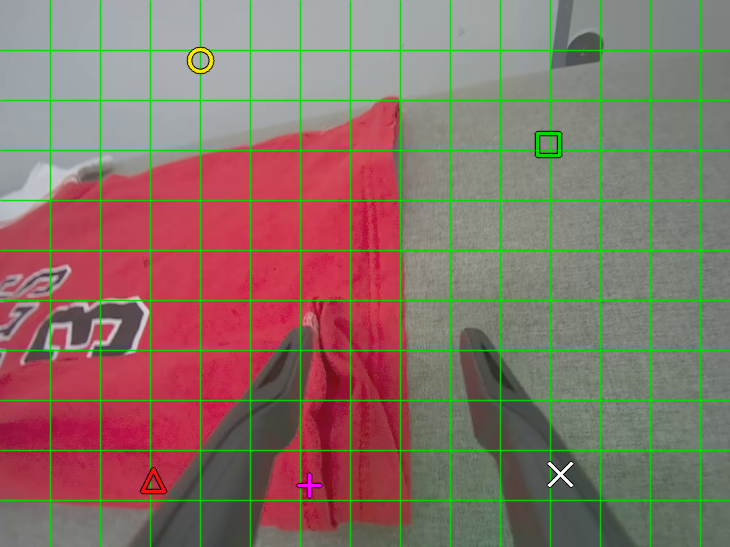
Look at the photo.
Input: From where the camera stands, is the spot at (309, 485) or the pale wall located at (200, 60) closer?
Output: the spot at (309, 485)
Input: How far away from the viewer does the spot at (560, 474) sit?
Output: 2.5 inches
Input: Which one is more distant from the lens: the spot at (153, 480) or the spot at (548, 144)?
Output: the spot at (548, 144)
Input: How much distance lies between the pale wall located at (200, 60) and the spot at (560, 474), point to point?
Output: 21.2 inches
